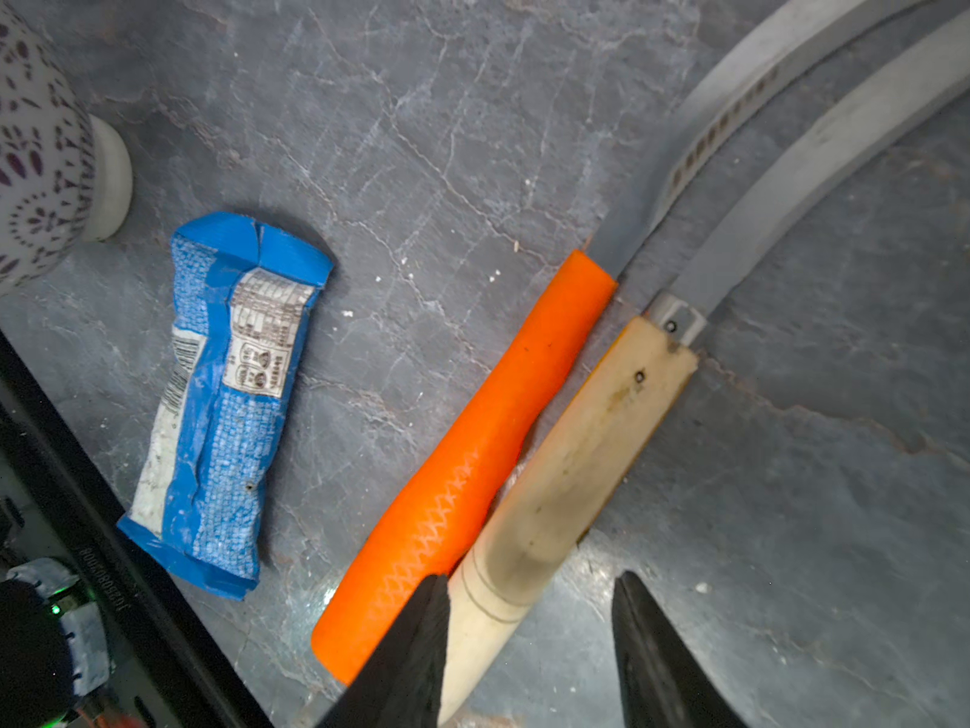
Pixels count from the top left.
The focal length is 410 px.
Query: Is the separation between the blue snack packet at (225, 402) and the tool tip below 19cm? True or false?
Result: True.
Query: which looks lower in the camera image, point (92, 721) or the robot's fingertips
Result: Point (92, 721).
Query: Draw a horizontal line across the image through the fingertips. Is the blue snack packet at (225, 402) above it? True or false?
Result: True.
